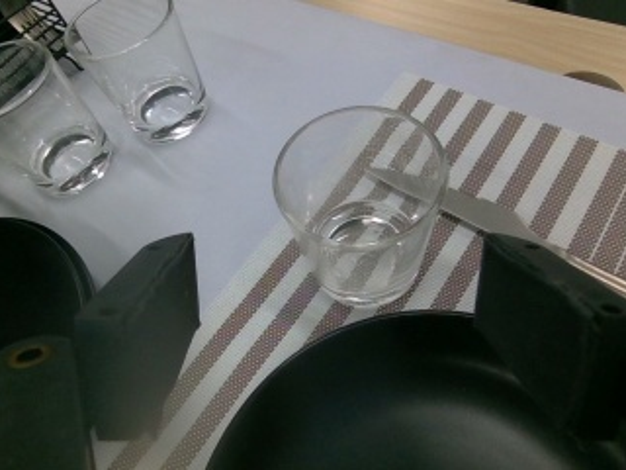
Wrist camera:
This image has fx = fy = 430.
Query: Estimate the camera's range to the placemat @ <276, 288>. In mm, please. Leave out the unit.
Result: 250
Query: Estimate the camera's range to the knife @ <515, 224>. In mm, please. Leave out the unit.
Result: 245
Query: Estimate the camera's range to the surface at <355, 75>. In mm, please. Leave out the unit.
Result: 329
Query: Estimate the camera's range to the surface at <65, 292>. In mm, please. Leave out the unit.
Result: 234
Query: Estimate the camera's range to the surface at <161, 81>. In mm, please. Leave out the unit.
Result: 283
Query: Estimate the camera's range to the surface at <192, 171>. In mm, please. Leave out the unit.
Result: 305
